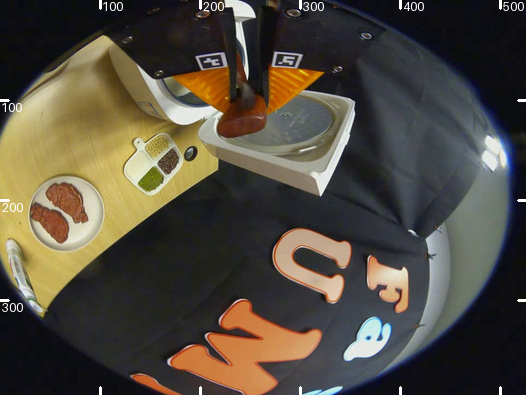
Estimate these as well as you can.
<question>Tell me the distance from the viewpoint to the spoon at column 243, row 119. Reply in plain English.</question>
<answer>3.8 inches from the camera.</answer>
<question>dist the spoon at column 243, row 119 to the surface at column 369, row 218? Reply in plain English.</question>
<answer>I'd say 31.1 inches.</answer>
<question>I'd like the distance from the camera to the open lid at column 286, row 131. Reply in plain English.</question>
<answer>Its depth is about 9.6 inches.</answer>
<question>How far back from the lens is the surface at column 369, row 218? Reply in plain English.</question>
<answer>That's 27.1 inches.</answer>
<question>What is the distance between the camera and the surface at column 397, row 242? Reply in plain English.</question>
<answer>It's 24.2 inches away.</answer>
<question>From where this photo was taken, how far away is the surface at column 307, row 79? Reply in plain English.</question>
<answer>Around 3.2 inches.</answer>
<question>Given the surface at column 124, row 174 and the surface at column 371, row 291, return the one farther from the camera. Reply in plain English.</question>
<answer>The surface at column 371, row 291 is further away.</answer>
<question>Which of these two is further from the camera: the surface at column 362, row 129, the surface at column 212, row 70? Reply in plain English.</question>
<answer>Farther: the surface at column 362, row 129</answer>
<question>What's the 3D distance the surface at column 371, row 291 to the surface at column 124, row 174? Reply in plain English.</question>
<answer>Around 34.2 inches, point to point.</answer>
